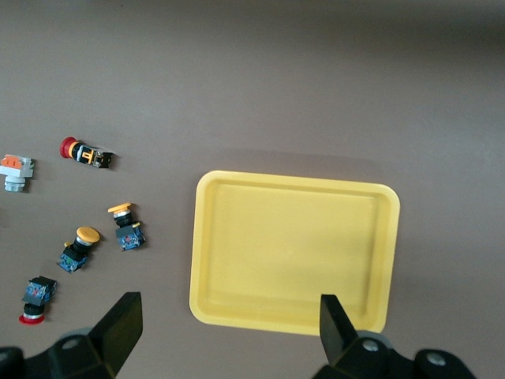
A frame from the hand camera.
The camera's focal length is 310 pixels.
With the gripper opened to 60 centimetres, will the tray fit between the fingers? Write 1 for yes and 0 for no.
=> 1
Find the depth of the tray. (in centimeters) Roughly is fine.
=> 53
